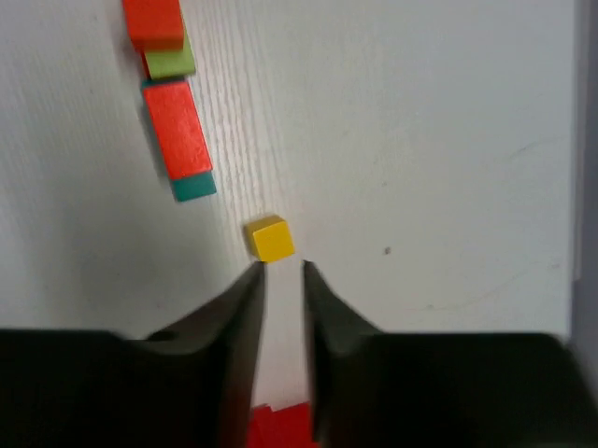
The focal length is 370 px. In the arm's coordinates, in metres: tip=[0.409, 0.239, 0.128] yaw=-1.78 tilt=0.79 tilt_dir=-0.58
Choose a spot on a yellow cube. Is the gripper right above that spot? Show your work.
Yellow cube: pixel (268, 233)
Going straight down, the gripper lands at: (234, 227)
Gap right in the image ≈ 0.018 m
Gap up in the image ≈ -0.001 m
Image right, in the arm's axes = (cos(yaw), sin(yaw)) = (cos(-1.78), sin(-1.78)) = (-0.208, -0.978)
Image up, in the arm's axes = (-sin(yaw), cos(yaw)) = (0.978, -0.208)
Move = gap right · image right + gap up · image up = 0.018 · (-0.208, -0.978) + (-0.001) · (0.978, -0.208) = (-0.005, -0.017) m
Target = tip + move = (0.409, 0.239) + (-0.005, -0.017) = (0.404, 0.222) m
Distance to move = √((-0.005)² + (-0.017)²) = 0.018 m
Lined up (within 0.02 m)? 0.018 < 0.02, so yes
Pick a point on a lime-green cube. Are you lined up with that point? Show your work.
Lime-green cube: pixel (164, 64)
Going straight down, the gripper lands at: (234, 227)
Gap right in the image ≈ -0.042 m
Gap up in the image ≈ 0.095 m
Image right, in the arm's axes = (cos(yaw), sin(yaw)) = (cos(-1.78), sin(-1.78)) = (-0.208, -0.978)
Image up, in the arm's axes = (-sin(yaw), cos(yaw)) = (0.978, -0.208)
Move = gap right · image right + gap up · image up = -0.042 · (-0.208, -0.978) + 0.095 · (0.978, -0.208) = (0.102, 0.021) m
Target = tip + move = (0.409, 0.239) + (0.102, 0.021) = (0.511, 0.260) m
Distance to move = √(0.102² + 0.021²) = 0.104 m
Lined up (within 0.02 m)? 0.104 ≥ 0.02, so no
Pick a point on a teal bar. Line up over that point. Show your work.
Teal bar: pixel (198, 186)
Going straight down, the gripper lands at: (234, 227)
Gap right in the image ≈ -0.025 m
Gap up in the image ≈ 0.030 m
Image right, in the arm's axes = (cos(yaw), sin(yaw)) = (cos(-1.78), sin(-1.78)) = (-0.208, -0.978)
Image up, in the arm's axes = (-sin(yaw), cos(yaw)) = (0.978, -0.208)
Move = gap right · image right + gap up · image up = -0.025 · (-0.208, -0.978) + 0.030 · (0.978, -0.208) = (0.035, 0.018) m
Target = tip + move = (0.409, 0.239) + (0.035, 0.018) = (0.444, 0.257) m
Distance to move = √(0.035² + 0.018²) = 0.039 m
Lined up already (within 0.02 m)? 0.039 ≥ 0.02, so no
